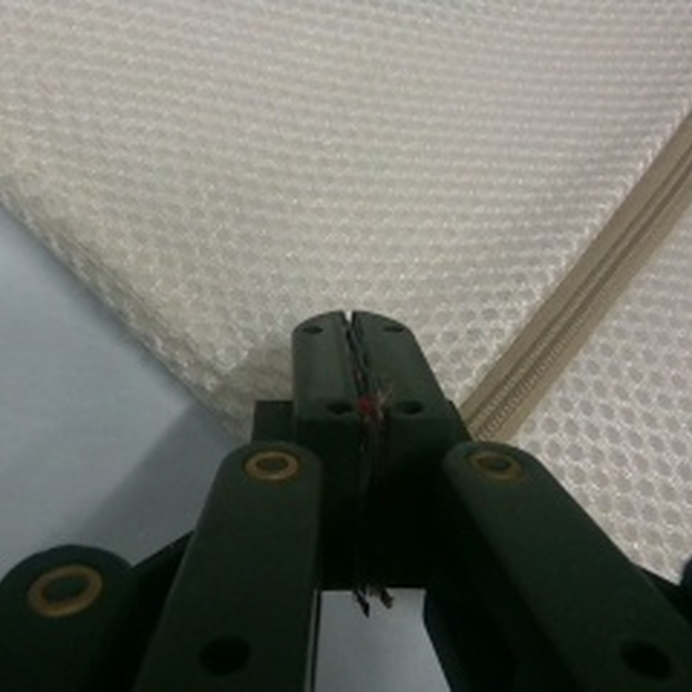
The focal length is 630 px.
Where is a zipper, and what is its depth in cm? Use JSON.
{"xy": [644, 185], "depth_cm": 14.5}
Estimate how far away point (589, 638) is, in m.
0.050
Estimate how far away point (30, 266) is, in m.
0.115
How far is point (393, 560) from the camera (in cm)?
7.9
